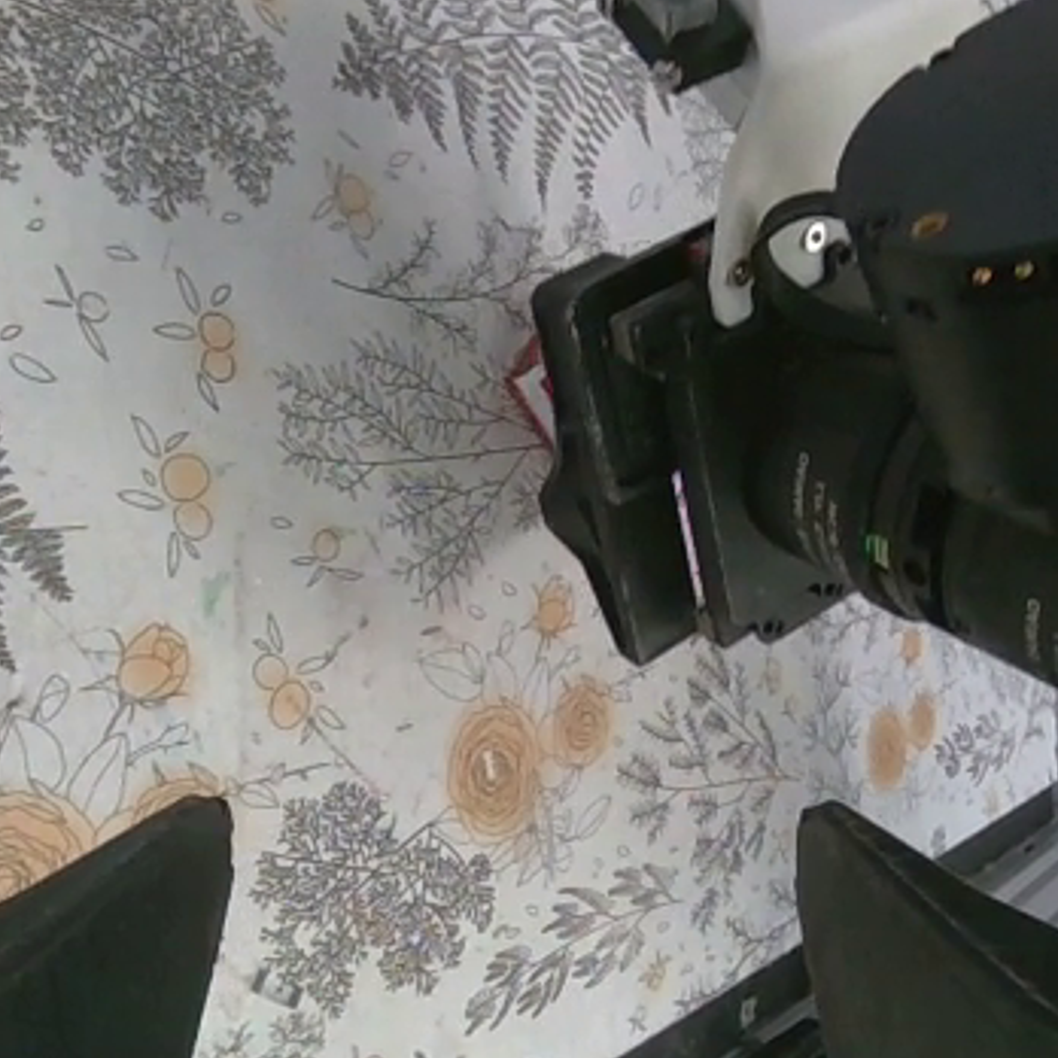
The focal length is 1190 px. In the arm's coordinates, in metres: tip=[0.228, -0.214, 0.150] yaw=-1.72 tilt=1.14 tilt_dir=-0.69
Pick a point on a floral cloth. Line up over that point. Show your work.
Floral cloth: at (53, 460)
Going straight down, the gripper lands at: (2, 770)
Offset right in the image ≈ 0.009 m
Offset up in the image ≈ 0.065 m
Image right, in the arm's axes = (cos(yaw), sin(yaw)) = (cos(-1.72), sin(-1.72)) = (-0.149, -0.989)
Image up, in the arm's axes = (-sin(yaw), cos(yaw)) = (0.989, -0.149)
Move = offset right × image right + offset up × image up = 0.009 × (-0.149, -0.989) + 0.065 × (0.989, -0.149) = (0.063, -0.019) m
Goal = tip + move = (0.228, -0.214) + (0.063, -0.019) = (0.291, -0.233) m
Length of the move = √(0.063² + (-0.019)²) = 0.066 m
Lined up to begin with (within 0.02 m)? 0.066 ≥ 0.02, so no
